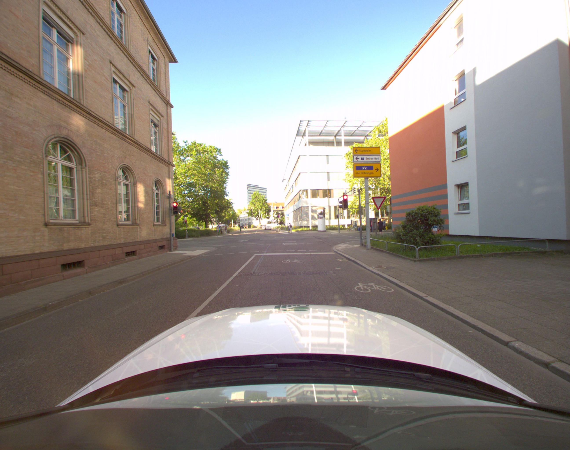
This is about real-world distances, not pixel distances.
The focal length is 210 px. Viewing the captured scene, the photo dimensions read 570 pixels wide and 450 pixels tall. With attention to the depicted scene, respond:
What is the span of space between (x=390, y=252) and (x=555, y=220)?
537cm

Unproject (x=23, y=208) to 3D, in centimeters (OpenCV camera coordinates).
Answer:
(-719, -40, 577)

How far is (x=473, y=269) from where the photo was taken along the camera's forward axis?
5.96 metres

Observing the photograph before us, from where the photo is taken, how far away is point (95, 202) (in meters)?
8.23

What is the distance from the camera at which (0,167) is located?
530 centimetres

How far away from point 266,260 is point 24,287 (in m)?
6.97

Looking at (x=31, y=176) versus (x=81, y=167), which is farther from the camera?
(x=81, y=167)

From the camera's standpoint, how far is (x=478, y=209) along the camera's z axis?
10121 millimetres

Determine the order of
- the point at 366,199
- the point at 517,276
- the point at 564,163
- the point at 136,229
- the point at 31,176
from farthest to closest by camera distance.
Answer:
the point at 366,199 > the point at 136,229 > the point at 564,163 > the point at 31,176 > the point at 517,276

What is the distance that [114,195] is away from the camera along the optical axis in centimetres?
923

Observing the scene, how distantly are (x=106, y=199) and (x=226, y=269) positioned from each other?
19.5ft

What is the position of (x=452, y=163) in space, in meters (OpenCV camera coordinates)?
(8.76, -3.18, 11.39)

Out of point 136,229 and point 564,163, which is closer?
point 564,163

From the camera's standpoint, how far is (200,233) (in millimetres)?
35199

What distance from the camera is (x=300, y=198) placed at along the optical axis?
49589mm

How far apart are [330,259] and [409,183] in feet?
31.7

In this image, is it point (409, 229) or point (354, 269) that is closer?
point (354, 269)

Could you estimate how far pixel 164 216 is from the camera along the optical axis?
13.8 metres

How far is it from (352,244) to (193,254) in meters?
10.4

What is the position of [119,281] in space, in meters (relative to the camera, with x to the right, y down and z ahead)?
(-5.18, 1.76, 6.53)

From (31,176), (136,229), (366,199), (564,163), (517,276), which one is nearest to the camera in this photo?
(517,276)

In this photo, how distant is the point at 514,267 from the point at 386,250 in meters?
4.39

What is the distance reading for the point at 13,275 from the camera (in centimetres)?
542
